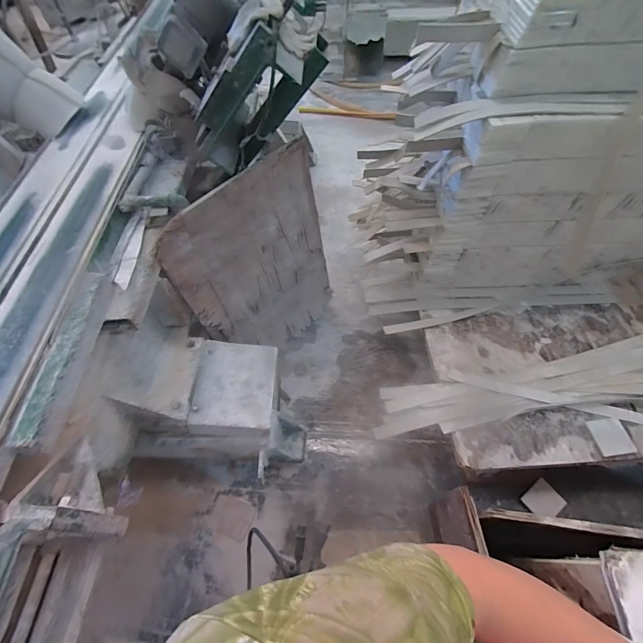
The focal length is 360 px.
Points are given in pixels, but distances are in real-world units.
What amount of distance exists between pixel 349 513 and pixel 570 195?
1.163 metres

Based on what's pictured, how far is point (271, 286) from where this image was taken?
128.1 cm

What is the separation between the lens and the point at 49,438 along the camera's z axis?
2.086ft

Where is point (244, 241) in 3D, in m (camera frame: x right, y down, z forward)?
(-0.233, -0.242, 1.089)

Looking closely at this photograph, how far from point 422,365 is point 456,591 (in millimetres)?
1228

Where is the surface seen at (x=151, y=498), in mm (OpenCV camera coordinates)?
(-605, 630, 1278)

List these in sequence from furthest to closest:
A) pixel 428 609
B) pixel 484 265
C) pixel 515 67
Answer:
pixel 484 265 > pixel 515 67 > pixel 428 609

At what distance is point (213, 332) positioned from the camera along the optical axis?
3.900 feet

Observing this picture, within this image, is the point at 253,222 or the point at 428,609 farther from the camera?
the point at 253,222

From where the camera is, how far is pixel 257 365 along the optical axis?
1.088 meters

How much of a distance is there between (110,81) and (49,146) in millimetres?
413

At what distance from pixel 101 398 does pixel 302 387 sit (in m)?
0.754

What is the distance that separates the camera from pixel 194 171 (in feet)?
3.894

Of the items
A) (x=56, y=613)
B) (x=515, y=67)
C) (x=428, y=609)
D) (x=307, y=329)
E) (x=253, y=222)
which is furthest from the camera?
(x=307, y=329)

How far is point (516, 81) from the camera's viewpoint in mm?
862

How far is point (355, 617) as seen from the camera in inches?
7.50

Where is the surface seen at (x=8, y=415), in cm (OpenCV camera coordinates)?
(-55.3, 16.6, 63.3)

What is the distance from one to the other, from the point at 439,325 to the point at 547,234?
439 mm

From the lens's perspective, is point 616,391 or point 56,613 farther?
point 616,391

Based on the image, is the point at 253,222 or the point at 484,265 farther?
the point at 484,265

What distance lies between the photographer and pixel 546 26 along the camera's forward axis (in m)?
0.773

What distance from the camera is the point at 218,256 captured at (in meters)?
1.043

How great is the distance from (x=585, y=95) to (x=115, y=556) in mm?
1882
